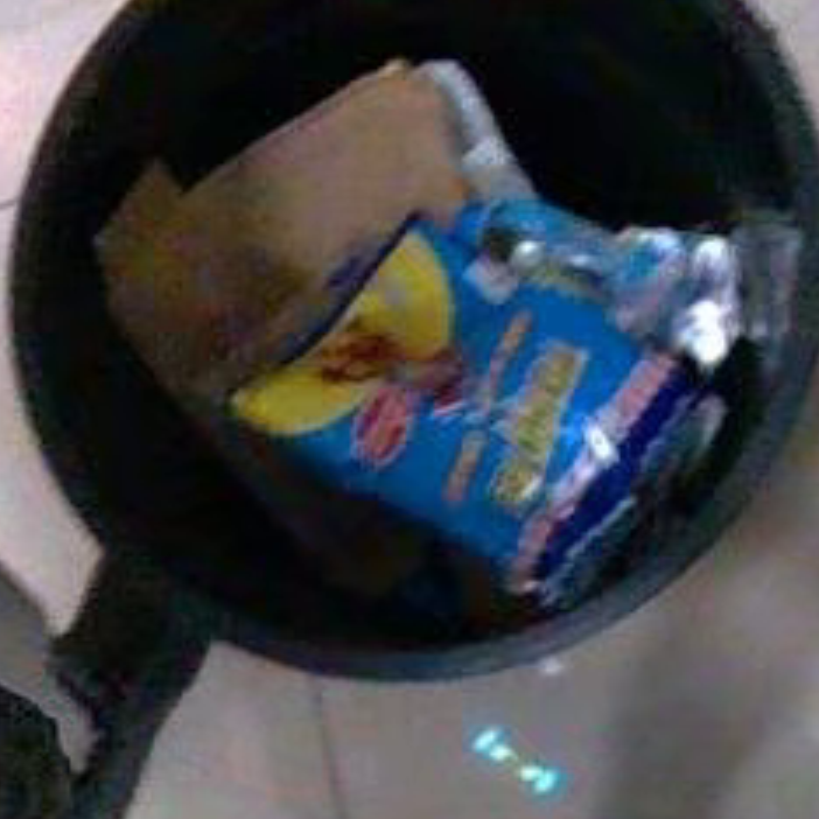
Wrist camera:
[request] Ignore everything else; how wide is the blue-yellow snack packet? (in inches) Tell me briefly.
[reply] The blue-yellow snack packet measures 5.4 inches across.
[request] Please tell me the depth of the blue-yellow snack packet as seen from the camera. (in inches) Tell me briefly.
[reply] From the viewpoint of this photo, the blue-yellow snack packet is 20.2 inches away.
